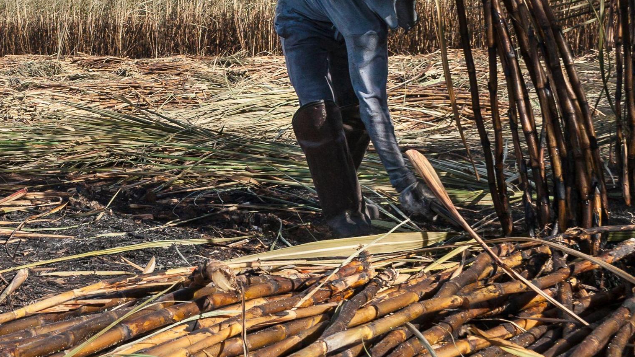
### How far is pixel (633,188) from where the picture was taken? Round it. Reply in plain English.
2.7 meters, roughly.

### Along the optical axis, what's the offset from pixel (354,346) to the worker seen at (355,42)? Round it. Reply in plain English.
1.0 meters farther.

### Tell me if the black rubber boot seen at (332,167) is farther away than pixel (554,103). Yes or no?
Yes.

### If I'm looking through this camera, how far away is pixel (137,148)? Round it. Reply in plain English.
I'd estimate 4.2 meters.

